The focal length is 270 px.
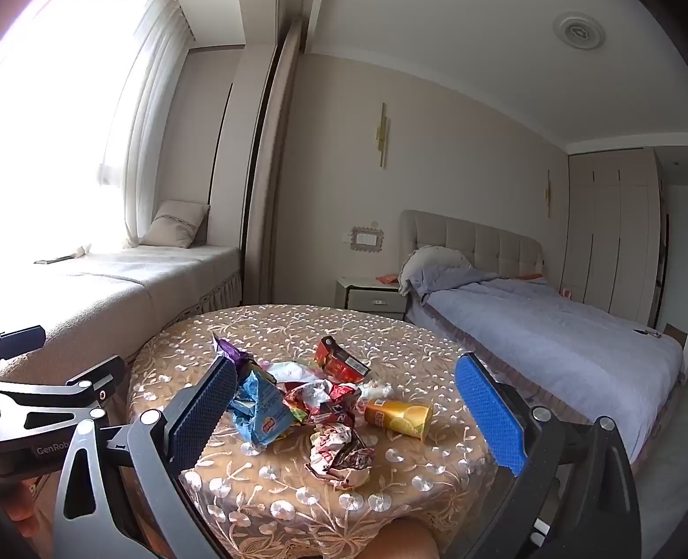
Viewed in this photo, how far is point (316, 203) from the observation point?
6.814ft

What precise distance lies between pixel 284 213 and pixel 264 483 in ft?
6.569

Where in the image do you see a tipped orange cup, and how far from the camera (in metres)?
(400,416), 0.309 metres

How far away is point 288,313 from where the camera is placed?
797 mm

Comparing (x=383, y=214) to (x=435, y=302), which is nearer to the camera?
(x=435, y=302)

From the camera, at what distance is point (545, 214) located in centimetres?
253.7

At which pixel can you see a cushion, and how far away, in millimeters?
(174, 224), 1389 millimeters

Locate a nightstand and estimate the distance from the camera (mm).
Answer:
[373, 295], 1880 mm

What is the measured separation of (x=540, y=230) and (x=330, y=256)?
2473mm

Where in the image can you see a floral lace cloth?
(302, 503)

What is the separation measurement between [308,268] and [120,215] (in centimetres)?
144.9

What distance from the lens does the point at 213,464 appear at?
219 millimetres

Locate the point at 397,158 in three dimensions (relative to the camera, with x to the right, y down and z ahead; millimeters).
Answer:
(453, -1029, 2133)

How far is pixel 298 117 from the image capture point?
6.277ft

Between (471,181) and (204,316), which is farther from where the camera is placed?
(471,181)

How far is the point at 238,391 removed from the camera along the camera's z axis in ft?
0.942

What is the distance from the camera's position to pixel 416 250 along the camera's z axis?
2.132 metres

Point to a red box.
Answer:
(340,361)

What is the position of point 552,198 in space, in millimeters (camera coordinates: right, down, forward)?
(2569, -1016, 2530)

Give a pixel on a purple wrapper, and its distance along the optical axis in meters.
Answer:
(229, 350), 0.316 meters

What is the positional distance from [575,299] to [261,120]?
383.3 centimetres

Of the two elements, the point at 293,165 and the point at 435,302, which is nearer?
the point at 435,302

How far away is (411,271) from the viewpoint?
1876 millimetres
